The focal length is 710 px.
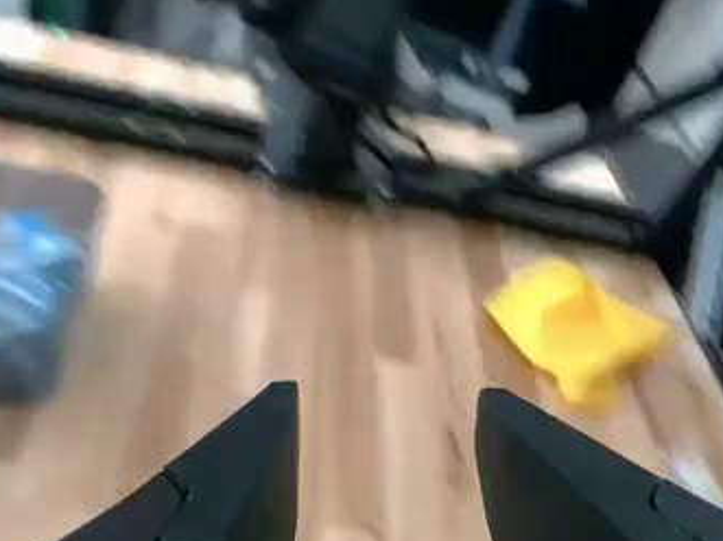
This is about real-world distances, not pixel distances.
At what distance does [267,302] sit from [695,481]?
0.353m

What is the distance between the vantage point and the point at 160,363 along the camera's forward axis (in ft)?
1.550

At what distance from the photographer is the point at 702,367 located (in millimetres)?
645

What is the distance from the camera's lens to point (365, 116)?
2.138 feet

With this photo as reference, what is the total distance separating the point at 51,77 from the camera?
0.663 metres

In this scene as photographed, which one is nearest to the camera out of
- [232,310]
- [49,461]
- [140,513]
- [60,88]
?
[140,513]

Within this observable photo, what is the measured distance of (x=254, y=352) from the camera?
19.90 inches

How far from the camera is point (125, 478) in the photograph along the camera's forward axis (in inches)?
15.87

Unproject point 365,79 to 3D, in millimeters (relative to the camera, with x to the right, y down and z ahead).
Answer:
(3, -159, 600)

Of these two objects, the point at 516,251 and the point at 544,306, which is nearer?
the point at 544,306

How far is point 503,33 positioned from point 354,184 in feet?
5.423

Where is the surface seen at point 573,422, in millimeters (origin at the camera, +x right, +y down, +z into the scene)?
(162, 117, 545)

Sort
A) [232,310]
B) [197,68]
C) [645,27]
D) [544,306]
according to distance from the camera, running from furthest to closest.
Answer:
1. [645,27]
2. [197,68]
3. [544,306]
4. [232,310]

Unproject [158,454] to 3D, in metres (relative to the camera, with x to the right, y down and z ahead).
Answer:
(-0.124, 0.112, 0.421)

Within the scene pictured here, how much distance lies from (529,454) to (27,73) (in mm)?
696

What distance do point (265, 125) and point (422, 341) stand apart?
27.8 centimetres

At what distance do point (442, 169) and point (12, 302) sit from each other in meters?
0.443

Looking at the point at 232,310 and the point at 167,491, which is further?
the point at 232,310

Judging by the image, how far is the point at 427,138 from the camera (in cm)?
80.2

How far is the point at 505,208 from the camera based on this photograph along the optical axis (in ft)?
2.357

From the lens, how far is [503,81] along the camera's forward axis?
7.355 ft

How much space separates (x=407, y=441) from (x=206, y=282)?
0.195 meters

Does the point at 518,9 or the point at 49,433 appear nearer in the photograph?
the point at 49,433
